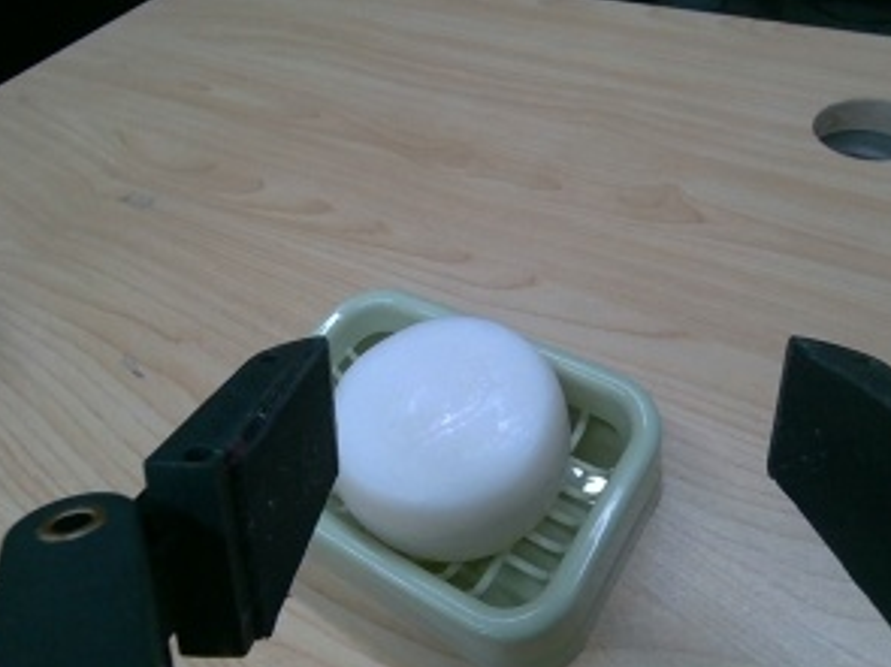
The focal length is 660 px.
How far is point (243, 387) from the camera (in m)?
0.08
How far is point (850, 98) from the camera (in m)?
0.32
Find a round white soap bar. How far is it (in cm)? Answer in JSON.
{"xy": [451, 396], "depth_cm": 17.3}
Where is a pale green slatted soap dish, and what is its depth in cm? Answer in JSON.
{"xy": [481, 605], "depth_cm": 15.9}
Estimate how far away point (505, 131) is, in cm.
34.1
